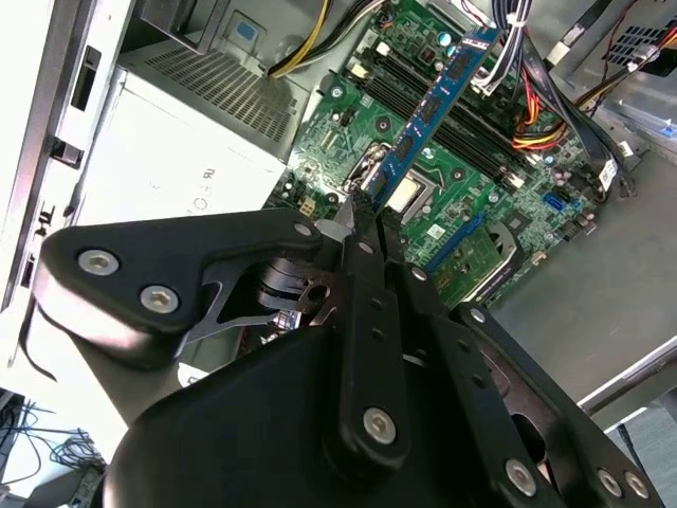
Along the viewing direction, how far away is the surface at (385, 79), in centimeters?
30.1 centimeters
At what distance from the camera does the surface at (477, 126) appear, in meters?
0.316 meters
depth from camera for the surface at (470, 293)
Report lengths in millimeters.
320 millimeters
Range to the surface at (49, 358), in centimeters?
7.4 centimeters
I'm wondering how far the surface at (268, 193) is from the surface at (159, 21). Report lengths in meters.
0.082 meters
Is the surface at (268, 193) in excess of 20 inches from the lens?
nope
